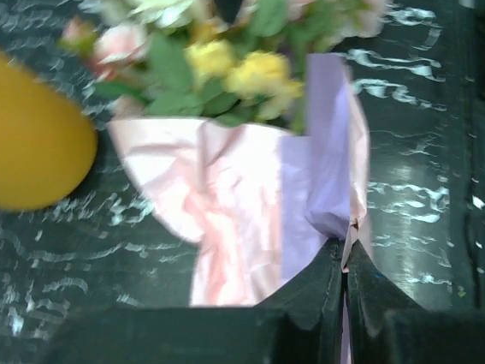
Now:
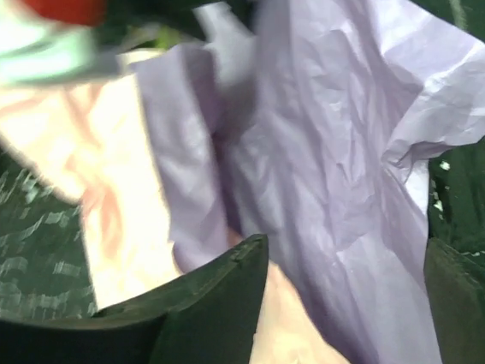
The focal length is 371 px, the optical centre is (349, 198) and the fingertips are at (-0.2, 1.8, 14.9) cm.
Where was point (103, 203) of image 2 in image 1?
[214, 251]
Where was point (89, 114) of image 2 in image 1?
[212, 165]
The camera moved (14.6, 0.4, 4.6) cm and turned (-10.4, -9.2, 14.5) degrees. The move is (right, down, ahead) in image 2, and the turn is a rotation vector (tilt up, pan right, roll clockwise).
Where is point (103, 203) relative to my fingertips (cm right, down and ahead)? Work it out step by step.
Match in image 1: (214, 251)
Lens distortion: small
Corrected for the turn = (214, 251) rotated by (10.4, 9.2, -14.5) degrees = (287, 206)
Shift in x = 287 - 103 = 184 px
Pixels from centre = 287 - 349 = -62 px
Depth = (focal length * move right - pixels from centre * move ahead) / shift = (371 * 14.6 - (-62) * 4.6) / 184 = (5416.6 - (-285.2)) / 184 = 5701.8 / 184 = 31.0 cm
Right of the camera ≈ -20.9 cm
Down from the camera ≈ 0.4 cm
Offset = (right, down, depth) - fingertips = (-20.9, 0.4, 31.0) - (-0.2, 1.8, 14.9) = (-20.7, -1.4, 16.1) cm
Would the fingertips close on that exact spot? no
